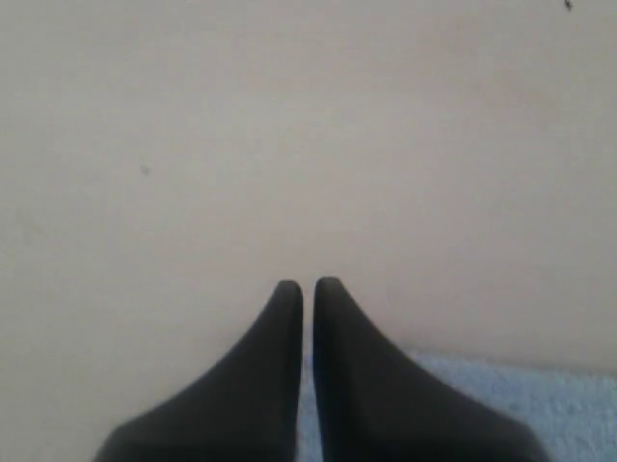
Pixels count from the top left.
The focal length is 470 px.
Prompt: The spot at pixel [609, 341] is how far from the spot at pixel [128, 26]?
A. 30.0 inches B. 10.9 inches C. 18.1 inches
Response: B. 10.9 inches

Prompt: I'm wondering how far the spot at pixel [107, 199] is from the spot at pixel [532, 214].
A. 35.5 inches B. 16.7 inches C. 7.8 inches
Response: C. 7.8 inches

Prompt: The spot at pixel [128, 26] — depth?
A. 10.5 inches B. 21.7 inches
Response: A. 10.5 inches

